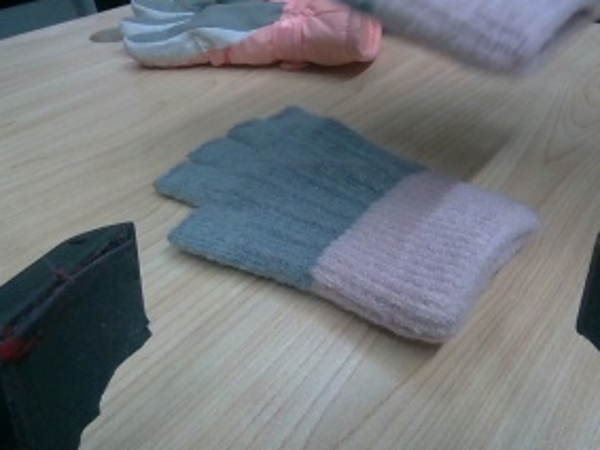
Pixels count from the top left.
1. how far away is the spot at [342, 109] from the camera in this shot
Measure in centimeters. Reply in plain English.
The image puts the spot at [342, 109] at a depth of 28.5cm.
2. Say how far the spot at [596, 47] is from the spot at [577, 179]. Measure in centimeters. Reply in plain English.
A straight line from the spot at [596, 47] to the spot at [577, 179] would be 19.8cm long.
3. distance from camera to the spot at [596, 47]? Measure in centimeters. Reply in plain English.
The camera sees the spot at [596, 47] at a depth of 34.4cm.
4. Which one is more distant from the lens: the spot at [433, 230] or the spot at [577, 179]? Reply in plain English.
Of the spot at [433, 230] and the spot at [577, 179], the more distant from the viewpoint is the spot at [577, 179].
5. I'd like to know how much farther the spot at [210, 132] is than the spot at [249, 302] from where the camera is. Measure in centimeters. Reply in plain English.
The difference in camera distance, the spot at [210, 132] minus the spot at [249, 302], is 10.3cm.
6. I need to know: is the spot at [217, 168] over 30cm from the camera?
no
